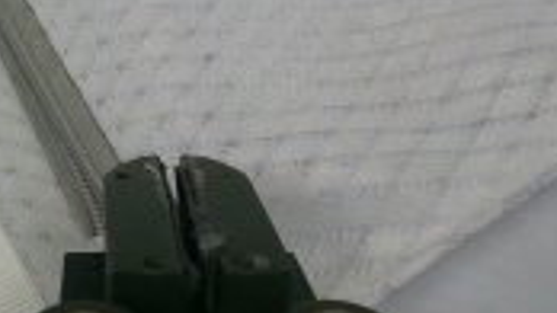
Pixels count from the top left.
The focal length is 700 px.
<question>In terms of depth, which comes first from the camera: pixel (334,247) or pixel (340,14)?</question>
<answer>pixel (334,247)</answer>
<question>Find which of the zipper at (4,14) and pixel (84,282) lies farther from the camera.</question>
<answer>the zipper at (4,14)</answer>
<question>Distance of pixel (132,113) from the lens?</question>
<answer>11.3 cm</answer>
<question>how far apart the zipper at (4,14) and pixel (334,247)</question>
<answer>7.9 cm</answer>
